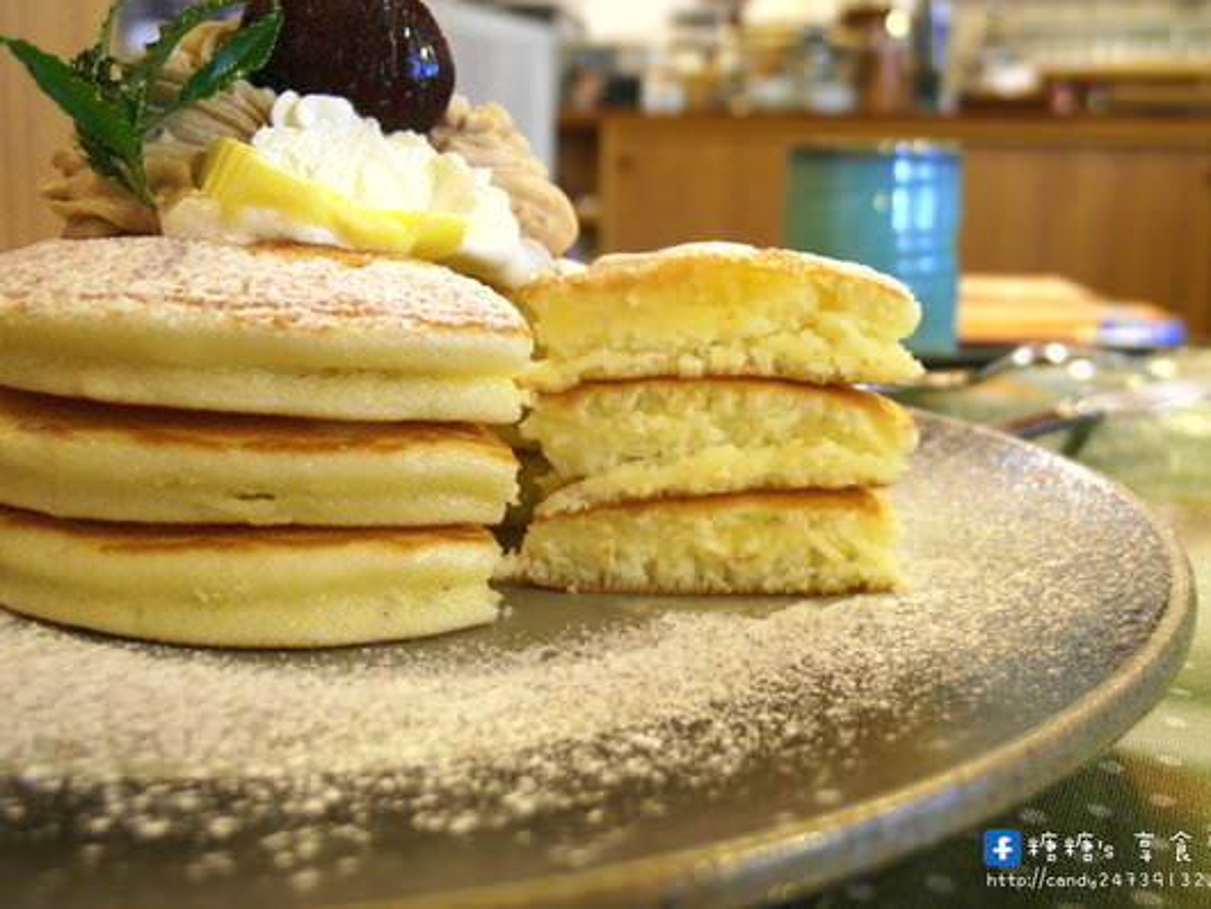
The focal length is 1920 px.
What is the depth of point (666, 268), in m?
0.41
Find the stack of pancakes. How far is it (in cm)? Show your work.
Location: (718, 423)
Endpoints: (544, 451), (915, 373)
Span in the image = sqrt((915 - 544)**2 + (451 - 373)**2) = 379 px
Actual span ~ 8.1 cm
Depth = focal length * actual span / span in the image = 1920 * 8.1 / 379 = 41.0 cm
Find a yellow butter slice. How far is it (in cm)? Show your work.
Location: (323, 204)
Endpoints: (202, 165), (458, 247)
Span in the image = sqrt((458 - 202)**2 + (247 - 165)**2) = 269 px
Actual span ~ 5.6 cm
Depth = focal length * actual span / span in the image = 1920 * 5.6 / 269 = 40.0 cm
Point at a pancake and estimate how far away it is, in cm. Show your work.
Location: (720, 320)
Endpoints: (524, 307), (917, 320)
Span in the image = sqrt((917 - 524)**2 + (320 - 307)**2) = 393 px
Actual span ~ 8.4 cm
Depth = focal length * actual span / span in the image = 1920 * 8.4 / 393 = 41.0 cm
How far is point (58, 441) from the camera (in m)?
0.35
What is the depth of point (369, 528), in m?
0.37
